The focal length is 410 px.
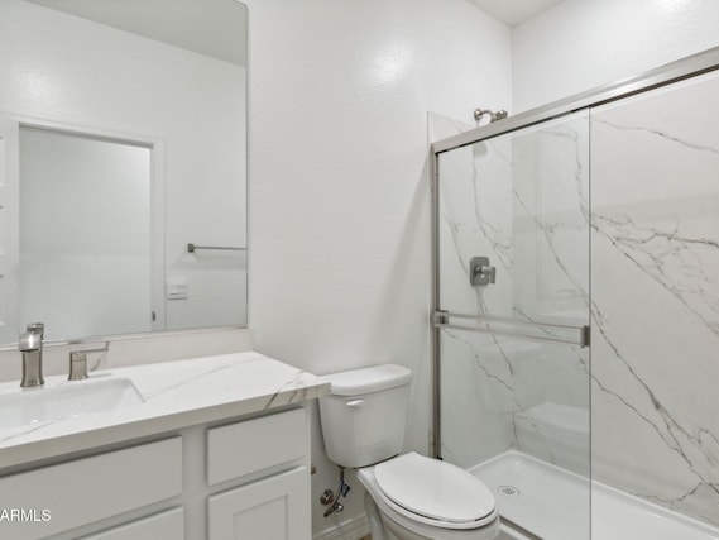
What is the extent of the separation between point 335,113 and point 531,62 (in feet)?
4.61

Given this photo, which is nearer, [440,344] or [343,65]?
[343,65]

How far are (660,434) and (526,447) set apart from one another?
57 centimetres

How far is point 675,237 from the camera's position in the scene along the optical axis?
1745 mm

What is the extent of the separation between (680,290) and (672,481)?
0.81 m

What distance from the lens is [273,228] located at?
5.05 feet

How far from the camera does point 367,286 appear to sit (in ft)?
5.91

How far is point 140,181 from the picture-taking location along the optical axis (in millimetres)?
1326

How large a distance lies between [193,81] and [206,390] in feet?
3.41

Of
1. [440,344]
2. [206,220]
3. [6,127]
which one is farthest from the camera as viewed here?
[440,344]

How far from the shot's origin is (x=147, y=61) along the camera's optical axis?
132 cm

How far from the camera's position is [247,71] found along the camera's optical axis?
1.48 meters

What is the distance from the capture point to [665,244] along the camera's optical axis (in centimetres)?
177

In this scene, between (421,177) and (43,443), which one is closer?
(43,443)

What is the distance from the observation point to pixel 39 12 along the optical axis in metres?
1.16

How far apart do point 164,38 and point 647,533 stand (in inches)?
103

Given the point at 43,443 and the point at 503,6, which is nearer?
the point at 43,443

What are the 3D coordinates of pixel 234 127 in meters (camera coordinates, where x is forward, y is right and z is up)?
(1.46, -0.44, 0.51)

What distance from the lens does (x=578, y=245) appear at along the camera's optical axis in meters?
1.51

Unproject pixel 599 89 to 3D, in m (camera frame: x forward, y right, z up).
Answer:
(1.40, 0.82, 0.62)

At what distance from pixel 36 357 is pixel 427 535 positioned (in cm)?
116

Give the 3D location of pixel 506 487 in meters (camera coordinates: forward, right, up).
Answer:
(1.83, 0.65, -0.97)

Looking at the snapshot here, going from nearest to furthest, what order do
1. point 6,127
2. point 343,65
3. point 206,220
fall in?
point 6,127, point 206,220, point 343,65
